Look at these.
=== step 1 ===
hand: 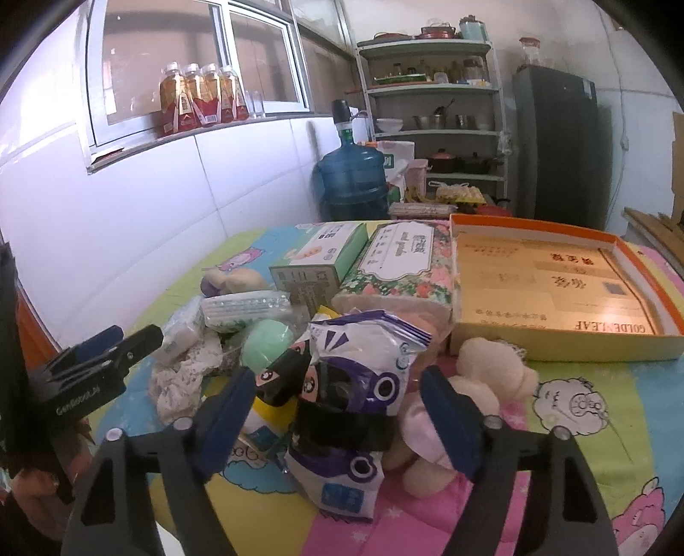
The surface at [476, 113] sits 1483 mm from the camera.
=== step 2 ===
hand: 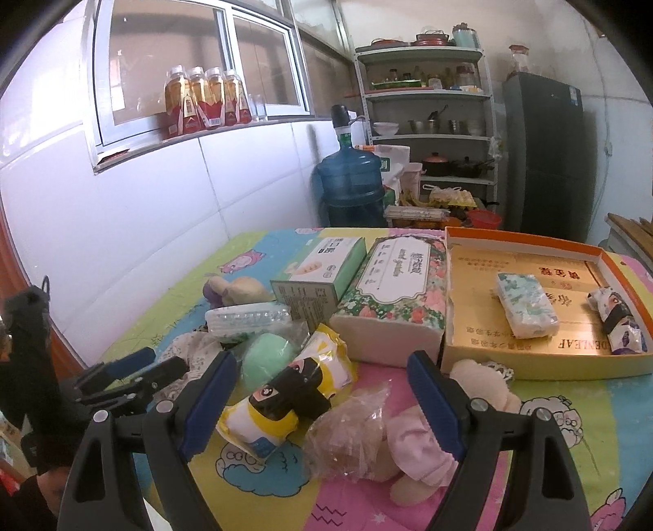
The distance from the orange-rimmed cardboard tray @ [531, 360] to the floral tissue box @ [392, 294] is 124 mm.
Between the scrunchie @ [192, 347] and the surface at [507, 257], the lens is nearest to the scrunchie @ [192, 347].
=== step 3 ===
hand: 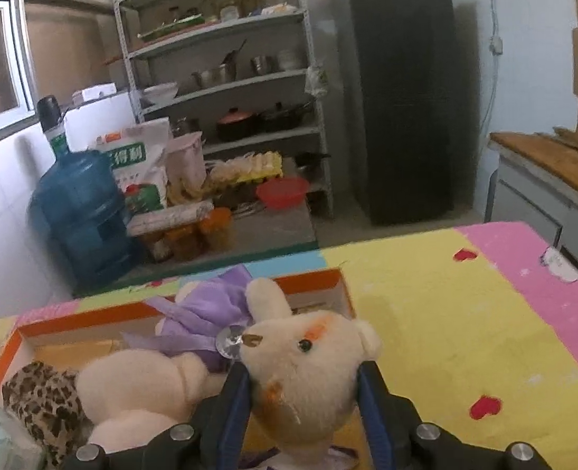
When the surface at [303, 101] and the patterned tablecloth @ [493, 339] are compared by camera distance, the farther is the surface at [303, 101].
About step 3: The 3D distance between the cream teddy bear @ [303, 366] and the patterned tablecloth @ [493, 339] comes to 142 mm.
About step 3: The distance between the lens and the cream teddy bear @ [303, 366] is 99 mm.
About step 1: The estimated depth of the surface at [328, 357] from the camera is 127 mm.
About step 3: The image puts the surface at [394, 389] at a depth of 155 mm.
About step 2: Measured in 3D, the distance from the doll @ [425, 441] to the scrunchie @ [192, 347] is 214 mm.
